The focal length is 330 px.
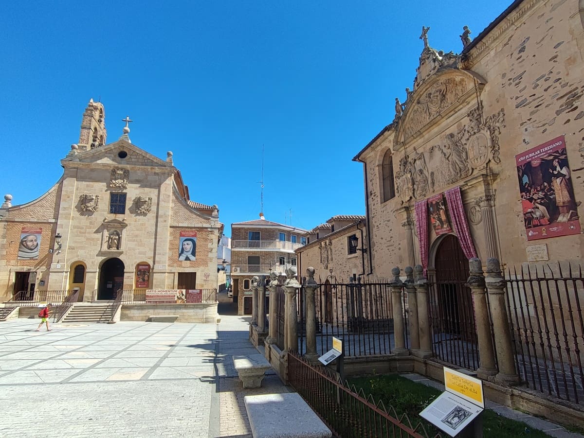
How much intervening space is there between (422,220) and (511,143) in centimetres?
400

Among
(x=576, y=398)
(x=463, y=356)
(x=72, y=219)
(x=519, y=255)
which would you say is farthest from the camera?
(x=72, y=219)

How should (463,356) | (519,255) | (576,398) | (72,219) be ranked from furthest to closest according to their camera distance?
(72,219) > (519,255) > (463,356) > (576,398)

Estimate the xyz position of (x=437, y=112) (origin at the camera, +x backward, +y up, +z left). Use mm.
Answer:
(-11562, 3772, -5142)

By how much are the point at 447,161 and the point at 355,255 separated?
7.90 meters

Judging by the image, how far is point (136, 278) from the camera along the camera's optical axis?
24281 millimetres

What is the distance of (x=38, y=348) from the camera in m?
10.4

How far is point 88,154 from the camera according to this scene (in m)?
25.3

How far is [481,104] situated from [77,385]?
12.4 meters

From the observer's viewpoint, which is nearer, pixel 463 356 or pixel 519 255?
pixel 463 356

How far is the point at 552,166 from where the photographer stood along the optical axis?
750 centimetres

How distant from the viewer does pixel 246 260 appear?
36.6 meters

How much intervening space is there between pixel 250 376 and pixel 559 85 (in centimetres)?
944

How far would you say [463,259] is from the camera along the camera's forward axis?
1052 cm

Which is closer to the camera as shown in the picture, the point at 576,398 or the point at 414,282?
the point at 576,398

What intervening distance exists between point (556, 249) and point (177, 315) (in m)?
20.9

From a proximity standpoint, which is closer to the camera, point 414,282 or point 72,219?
point 414,282

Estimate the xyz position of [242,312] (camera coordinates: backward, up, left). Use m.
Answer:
(-33.94, -9.76, 5.18)

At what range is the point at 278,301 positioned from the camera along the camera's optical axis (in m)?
9.13

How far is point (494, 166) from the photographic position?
9133 mm

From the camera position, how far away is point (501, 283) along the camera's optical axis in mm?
5430

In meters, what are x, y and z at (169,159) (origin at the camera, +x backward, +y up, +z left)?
(-26.73, 4.90, 10.02)

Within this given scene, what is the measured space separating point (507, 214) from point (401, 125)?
6241 mm
